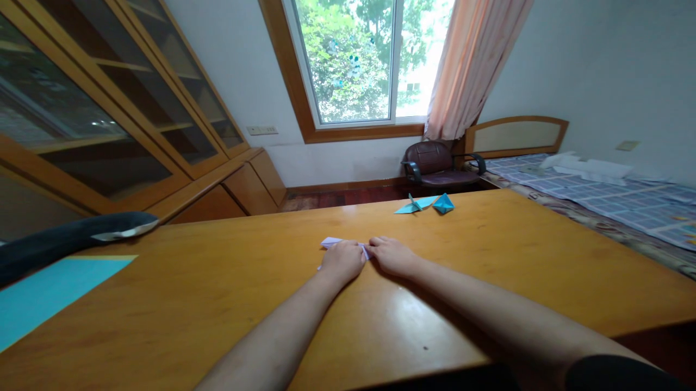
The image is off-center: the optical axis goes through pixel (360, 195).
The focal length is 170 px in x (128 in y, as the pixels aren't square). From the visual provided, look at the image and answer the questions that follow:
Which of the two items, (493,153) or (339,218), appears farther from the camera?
(493,153)

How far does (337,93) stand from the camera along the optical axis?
4588 millimetres

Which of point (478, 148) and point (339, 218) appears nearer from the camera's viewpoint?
point (339, 218)

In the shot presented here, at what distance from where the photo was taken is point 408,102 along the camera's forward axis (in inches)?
316.42

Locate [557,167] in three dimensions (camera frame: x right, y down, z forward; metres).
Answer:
(1.638, -0.306, 1.418)

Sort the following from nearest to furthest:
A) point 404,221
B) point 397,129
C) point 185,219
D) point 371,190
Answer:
point 404,221, point 185,219, point 397,129, point 371,190

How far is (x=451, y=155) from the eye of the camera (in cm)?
171.3

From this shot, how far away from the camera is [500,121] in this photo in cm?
152.1

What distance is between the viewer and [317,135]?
5.206 feet

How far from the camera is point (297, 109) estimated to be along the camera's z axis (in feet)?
4.66

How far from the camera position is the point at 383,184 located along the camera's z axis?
6.537 feet

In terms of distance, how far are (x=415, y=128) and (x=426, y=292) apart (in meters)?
1.73

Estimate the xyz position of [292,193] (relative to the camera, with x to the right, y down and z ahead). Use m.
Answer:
(-0.815, -0.029, 2.002)

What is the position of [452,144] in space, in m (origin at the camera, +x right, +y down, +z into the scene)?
(0.916, -0.677, 1.717)

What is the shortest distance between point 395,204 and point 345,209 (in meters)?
0.19

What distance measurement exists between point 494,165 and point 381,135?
3.777 ft

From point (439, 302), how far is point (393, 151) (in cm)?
174.5

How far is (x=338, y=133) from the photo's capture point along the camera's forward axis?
1615mm

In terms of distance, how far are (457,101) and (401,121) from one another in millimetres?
475

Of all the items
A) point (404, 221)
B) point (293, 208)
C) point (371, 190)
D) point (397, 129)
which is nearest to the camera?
point (404, 221)

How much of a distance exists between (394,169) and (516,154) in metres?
1.34

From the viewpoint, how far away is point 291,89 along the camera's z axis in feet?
4.30

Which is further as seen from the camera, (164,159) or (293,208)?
(293,208)
